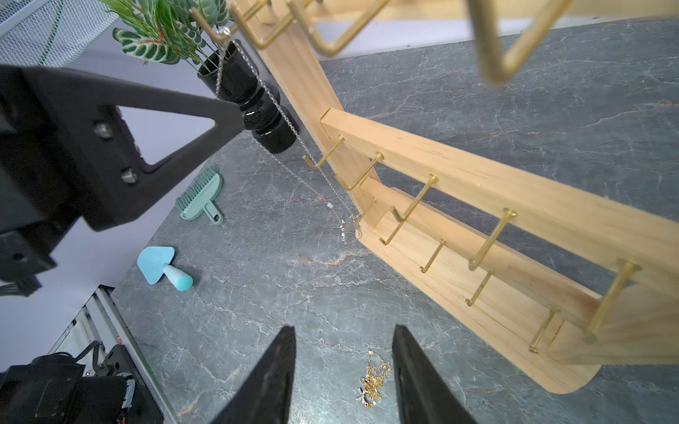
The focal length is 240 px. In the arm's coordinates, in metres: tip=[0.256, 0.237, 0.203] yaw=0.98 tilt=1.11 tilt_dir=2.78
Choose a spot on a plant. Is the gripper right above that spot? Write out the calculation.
Plant: pixel (166, 40)
Going straight down, the gripper lands at: (420, 365)
Offset right in the picture ~ -0.255 m
Offset up in the picture ~ 0.365 m
Picture right, in the arm's axes = (cos(yaw), sin(yaw)) = (cos(0.98), sin(0.98)) = (0.557, 0.830)
Picture up, in the arm's axes = (-sin(yaw), cos(yaw)) = (-0.830, 0.557)
Move = offset right * picture right + offset up * picture up = -0.255 * (0.557, 0.830) + 0.365 * (-0.830, 0.557) = (-0.445, -0.008) m
Goal = tip + move = (0.256, 0.237) + (-0.445, -0.008) = (-0.189, 0.229) m
Distance to move = sqrt((-0.445)**2 + (-0.008)**2) = 0.445 m
Lined up (within 0.02 m)? 0.445 >= 0.02, so no
